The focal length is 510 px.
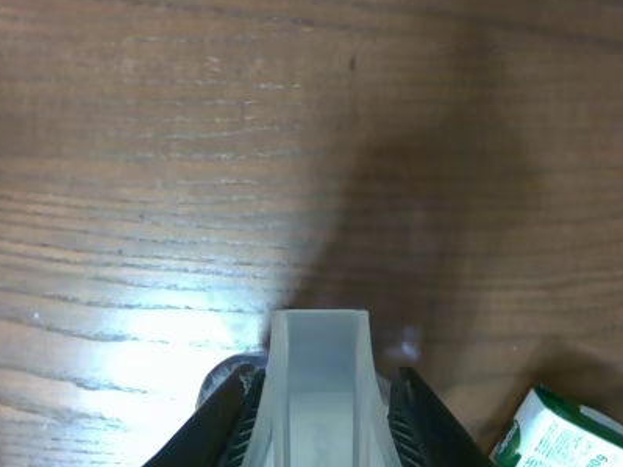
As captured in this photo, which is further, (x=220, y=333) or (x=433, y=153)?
(x=220, y=333)

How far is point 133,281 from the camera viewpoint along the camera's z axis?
23.2cm

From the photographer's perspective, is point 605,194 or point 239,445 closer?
point 239,445

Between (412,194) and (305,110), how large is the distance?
0.06 metres

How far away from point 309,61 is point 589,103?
0.12 metres

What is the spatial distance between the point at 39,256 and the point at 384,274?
0.16 meters

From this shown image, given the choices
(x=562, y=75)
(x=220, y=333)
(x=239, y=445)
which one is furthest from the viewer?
(x=220, y=333)

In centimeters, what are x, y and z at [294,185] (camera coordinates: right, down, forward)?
(-0.7, -2.1, 21.7)

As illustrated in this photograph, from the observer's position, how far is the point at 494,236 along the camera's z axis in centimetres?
21.5

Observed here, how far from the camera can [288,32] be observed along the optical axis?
203 millimetres

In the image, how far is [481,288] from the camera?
0.22 metres

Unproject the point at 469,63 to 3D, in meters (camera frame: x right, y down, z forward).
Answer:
(0.064, -0.069, 0.201)

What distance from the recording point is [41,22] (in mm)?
209

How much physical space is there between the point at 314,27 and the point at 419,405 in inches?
6.53

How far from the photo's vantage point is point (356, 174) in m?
0.21

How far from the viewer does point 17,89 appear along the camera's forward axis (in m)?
0.22

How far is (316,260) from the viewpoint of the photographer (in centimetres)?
22.3

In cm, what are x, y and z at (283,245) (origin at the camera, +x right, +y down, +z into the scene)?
(-1.2, 0.5, 22.3)

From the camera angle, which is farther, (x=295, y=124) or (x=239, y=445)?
(x=295, y=124)

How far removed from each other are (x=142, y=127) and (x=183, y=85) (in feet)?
0.08

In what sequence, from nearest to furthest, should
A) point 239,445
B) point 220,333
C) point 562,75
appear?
point 239,445 → point 562,75 → point 220,333

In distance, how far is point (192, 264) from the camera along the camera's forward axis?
0.23m

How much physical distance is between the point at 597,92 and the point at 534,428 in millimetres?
139
